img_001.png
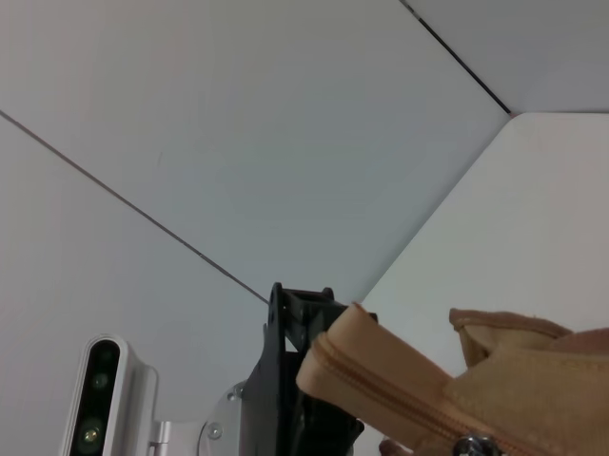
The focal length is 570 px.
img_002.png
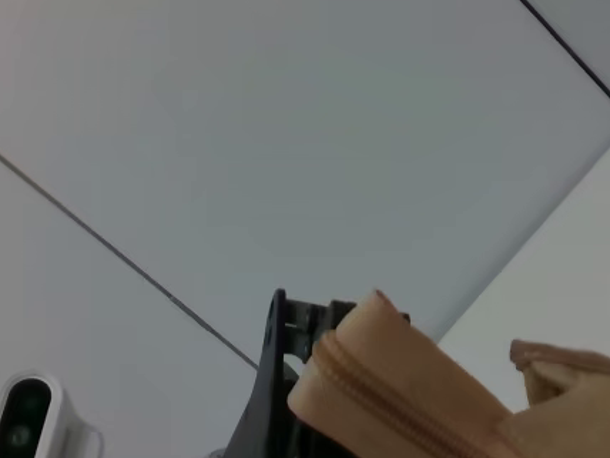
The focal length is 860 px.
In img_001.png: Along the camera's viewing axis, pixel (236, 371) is seven hundred fifty-two millimetres out.
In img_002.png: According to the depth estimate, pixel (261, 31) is seven hundred ten millimetres from the camera.
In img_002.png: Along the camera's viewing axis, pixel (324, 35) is seven hundred twenty-one millimetres out.
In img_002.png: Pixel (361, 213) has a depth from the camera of seven hundred fifty-four millimetres.
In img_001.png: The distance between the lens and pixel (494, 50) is six hundred seventy-four millimetres.
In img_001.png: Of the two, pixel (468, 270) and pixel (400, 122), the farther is pixel (400, 122).
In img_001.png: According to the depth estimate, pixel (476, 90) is seven hundred fifty-six millimetres from the camera.
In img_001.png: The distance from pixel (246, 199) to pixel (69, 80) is two hundred thirty-five millimetres.
